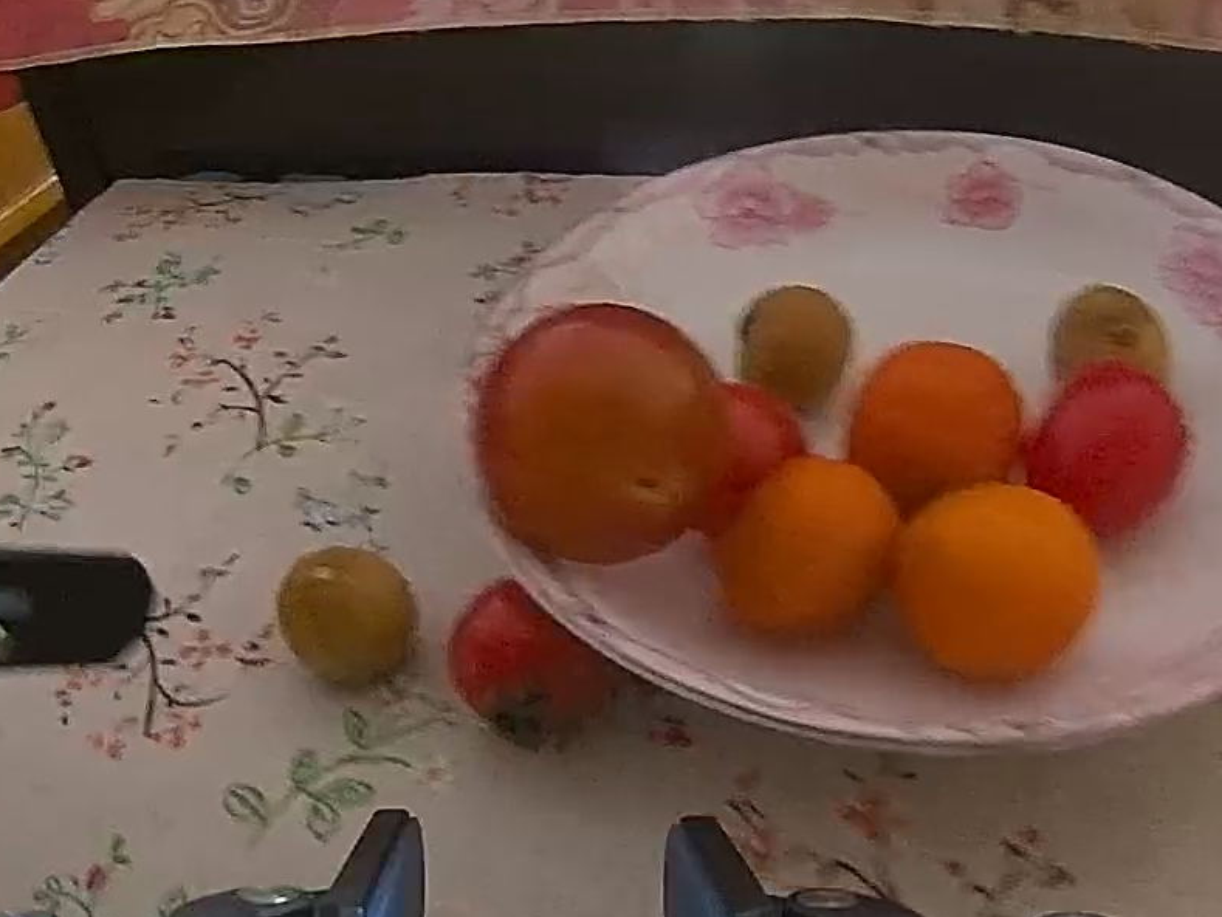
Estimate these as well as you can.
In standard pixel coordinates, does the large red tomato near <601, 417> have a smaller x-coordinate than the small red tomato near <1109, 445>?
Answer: yes
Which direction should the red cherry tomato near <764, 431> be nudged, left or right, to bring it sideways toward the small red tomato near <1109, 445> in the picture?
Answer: right
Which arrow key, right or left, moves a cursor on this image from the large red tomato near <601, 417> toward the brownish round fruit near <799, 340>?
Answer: right
